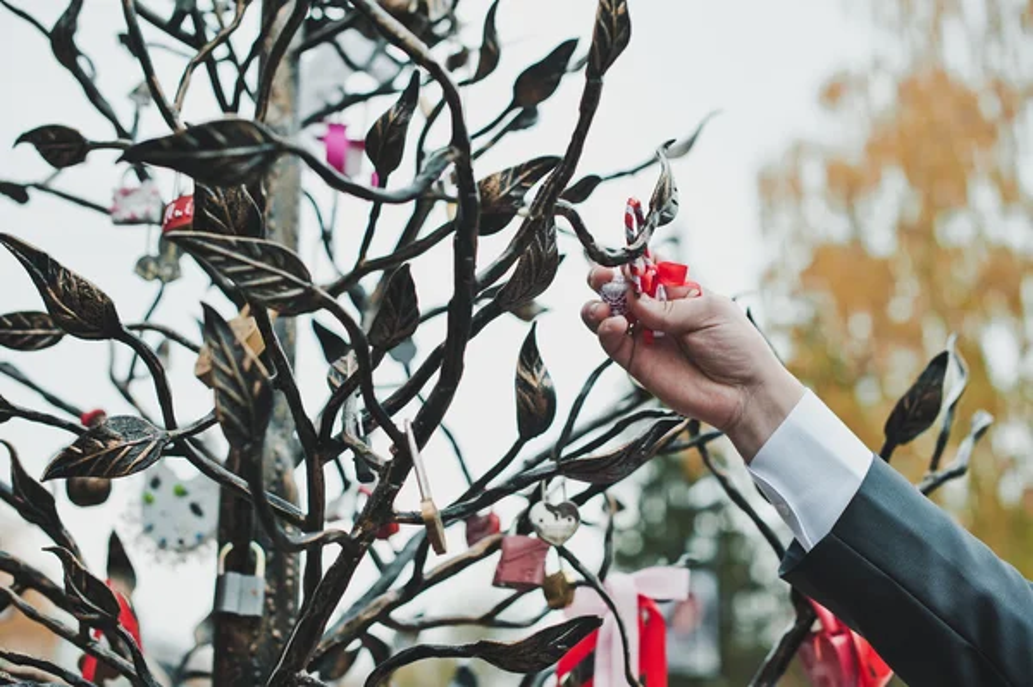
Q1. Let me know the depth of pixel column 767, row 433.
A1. That's 1.145 m.

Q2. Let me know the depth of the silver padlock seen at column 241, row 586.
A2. That's 1.138 m.

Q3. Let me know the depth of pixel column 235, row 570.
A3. That's 1.158 m.

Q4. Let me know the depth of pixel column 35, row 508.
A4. That's 1.080 m.

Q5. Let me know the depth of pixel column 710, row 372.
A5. That's 1.115 m.

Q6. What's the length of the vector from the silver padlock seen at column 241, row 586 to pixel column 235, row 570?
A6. Around 0.023 m, point to point.

